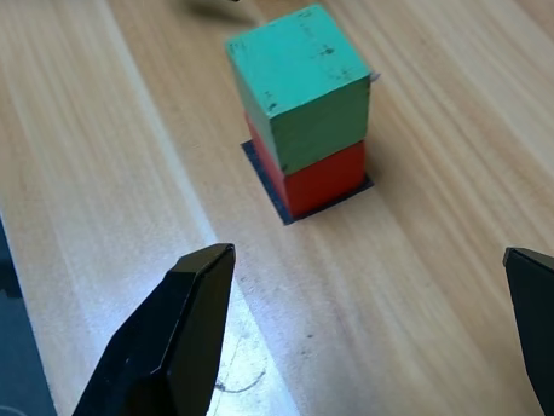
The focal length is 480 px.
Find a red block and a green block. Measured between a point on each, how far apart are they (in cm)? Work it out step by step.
Red block: pixel (316, 185), depth ≈ 21.8 cm
Green block: pixel (303, 76), depth ≈ 16.9 cm
Gap across the image ≈ 3.4 cm
Depth gap = 21.8 - 16.9 = 4.9 cm
Distance = sqrt(gap across the image^2 + depth gap^2) = sqrt(3.4^2 + 4.9^2) = 6.0 cm
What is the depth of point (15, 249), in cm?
23.1
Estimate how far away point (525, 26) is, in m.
0.282
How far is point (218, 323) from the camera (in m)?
0.114
